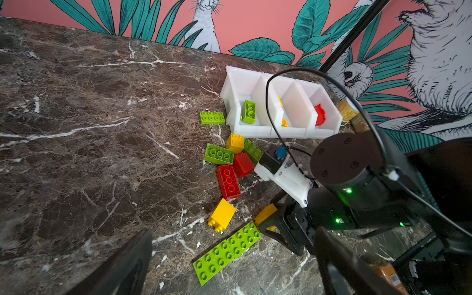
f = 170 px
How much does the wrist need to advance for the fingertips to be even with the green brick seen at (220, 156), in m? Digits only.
0.261

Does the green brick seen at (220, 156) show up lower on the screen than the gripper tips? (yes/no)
No

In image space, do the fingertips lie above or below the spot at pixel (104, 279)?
Above

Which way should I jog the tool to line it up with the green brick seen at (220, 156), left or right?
left

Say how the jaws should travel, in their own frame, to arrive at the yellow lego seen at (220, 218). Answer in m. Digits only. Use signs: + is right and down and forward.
(-0.017, 0.152, 0.140)

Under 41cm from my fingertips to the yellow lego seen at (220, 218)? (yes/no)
Yes

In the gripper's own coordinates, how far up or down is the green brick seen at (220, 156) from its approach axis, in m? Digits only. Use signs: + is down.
0.107

